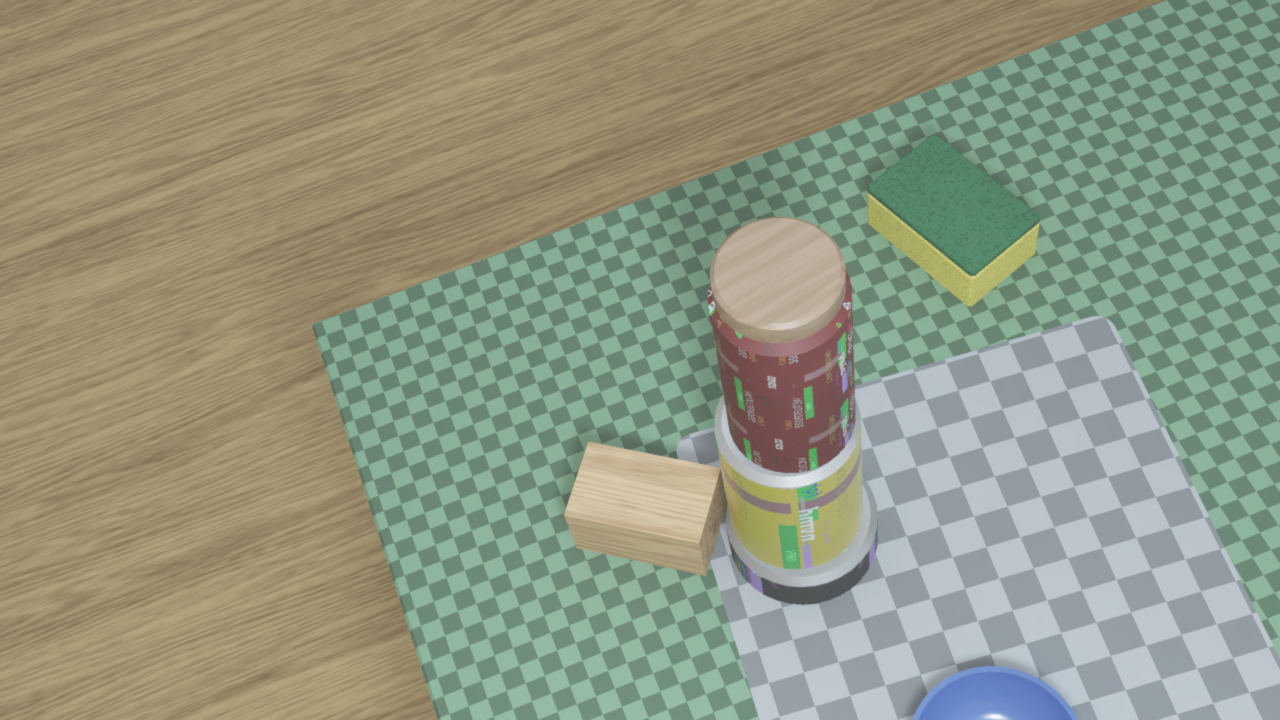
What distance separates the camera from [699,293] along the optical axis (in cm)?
106.5

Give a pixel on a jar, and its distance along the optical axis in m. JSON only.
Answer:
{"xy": [784, 343], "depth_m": 0.726}

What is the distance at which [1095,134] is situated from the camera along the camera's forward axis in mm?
1090

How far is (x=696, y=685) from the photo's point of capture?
93.3 cm

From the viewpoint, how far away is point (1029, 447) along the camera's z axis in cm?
98.1

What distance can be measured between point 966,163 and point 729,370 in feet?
1.138

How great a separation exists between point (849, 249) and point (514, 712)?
0.360 metres

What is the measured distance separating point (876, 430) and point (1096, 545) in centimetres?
14.2

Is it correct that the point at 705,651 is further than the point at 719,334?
Yes

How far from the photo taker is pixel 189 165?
6.511 ft

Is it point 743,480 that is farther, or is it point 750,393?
point 743,480

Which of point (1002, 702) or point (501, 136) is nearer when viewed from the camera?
point (1002, 702)

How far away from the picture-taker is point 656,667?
37.08 inches

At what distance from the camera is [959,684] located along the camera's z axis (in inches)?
35.04

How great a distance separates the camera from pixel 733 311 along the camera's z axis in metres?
0.719

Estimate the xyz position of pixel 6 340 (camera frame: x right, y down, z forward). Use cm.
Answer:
(-71.1, -2.2, 188.7)

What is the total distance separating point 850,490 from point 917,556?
11.0 centimetres

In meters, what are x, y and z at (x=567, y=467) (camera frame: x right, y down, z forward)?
(-0.044, 0.065, 1.013)
